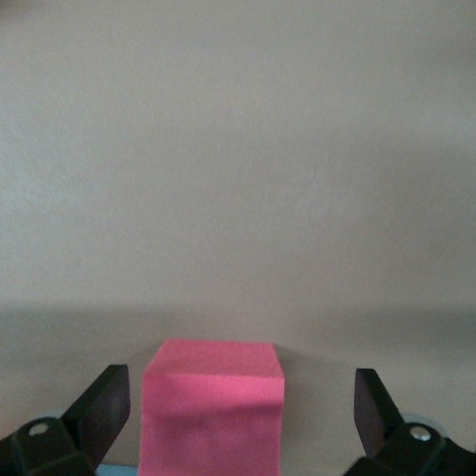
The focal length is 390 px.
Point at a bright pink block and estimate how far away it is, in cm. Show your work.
Position in the image: (211, 392)
Opposite edges: (142, 406), (281, 412)
Apparent size = √((281 − 142)² + (412 − 406)²) = 139 px
True size ≈ 5.6 cm
Depth = focal length × true size ÷ apparent size = 390 × 5.6 ÷ 139 = 15.7 cm
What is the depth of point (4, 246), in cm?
20.6
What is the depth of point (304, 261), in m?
0.222
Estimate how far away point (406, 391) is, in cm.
22.6
